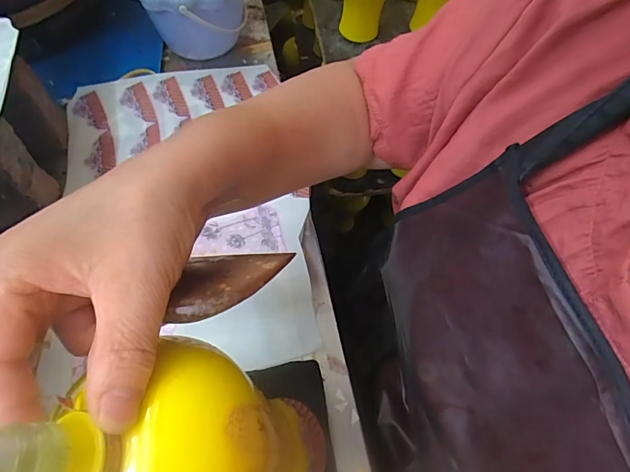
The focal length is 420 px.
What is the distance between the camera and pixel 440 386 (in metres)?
0.264

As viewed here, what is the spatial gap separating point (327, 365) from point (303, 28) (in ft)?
3.185

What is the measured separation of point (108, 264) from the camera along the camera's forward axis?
168mm

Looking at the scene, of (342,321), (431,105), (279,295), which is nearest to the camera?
(431,105)

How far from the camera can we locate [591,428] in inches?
7.55

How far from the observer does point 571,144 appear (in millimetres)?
200

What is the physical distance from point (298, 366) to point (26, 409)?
208 mm

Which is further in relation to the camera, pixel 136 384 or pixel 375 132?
pixel 375 132

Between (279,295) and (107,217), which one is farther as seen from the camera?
(279,295)

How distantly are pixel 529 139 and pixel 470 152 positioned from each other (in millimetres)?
37

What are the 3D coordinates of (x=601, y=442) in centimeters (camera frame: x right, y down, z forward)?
(12.4, 8.9, 18.7)

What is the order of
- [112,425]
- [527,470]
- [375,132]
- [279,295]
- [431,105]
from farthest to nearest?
[279,295] → [375,132] → [431,105] → [527,470] → [112,425]

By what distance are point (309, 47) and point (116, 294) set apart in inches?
44.51

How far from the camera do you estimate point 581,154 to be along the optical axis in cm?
20.2

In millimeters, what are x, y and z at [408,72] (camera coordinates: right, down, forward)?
(65, -113, 279)

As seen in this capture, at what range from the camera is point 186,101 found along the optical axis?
532 millimetres

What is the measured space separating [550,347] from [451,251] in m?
0.071

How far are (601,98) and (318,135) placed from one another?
164mm

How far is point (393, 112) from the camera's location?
0.975ft

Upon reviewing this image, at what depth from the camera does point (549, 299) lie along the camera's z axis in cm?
21.2

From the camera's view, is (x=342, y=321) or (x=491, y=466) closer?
(x=491, y=466)

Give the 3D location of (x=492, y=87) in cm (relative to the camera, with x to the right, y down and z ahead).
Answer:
(10.3, -8.7, 23.6)

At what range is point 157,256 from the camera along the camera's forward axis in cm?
17.4
